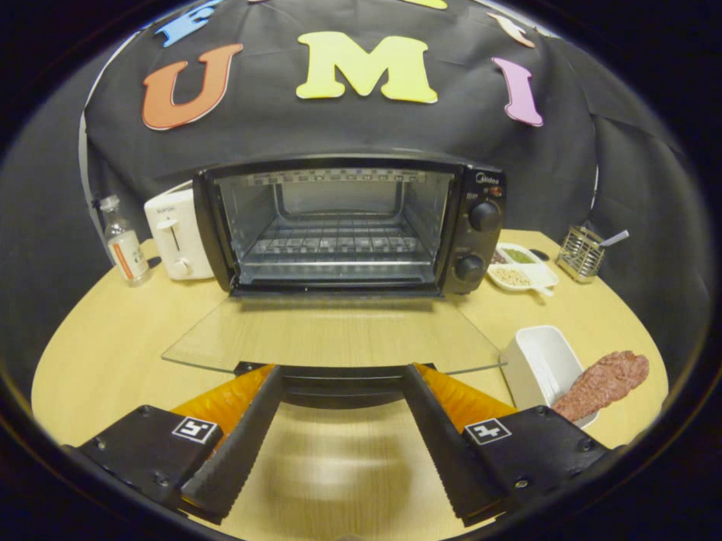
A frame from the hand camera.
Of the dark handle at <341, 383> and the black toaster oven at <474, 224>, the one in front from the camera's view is the dark handle.
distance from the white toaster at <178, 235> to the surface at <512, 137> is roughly eighty-three centimetres
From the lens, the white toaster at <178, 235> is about twenty-eight centimetres away.
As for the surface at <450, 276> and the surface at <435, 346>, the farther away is the surface at <450, 276>.
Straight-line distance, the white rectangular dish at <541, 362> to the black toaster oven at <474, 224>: twenty centimetres.
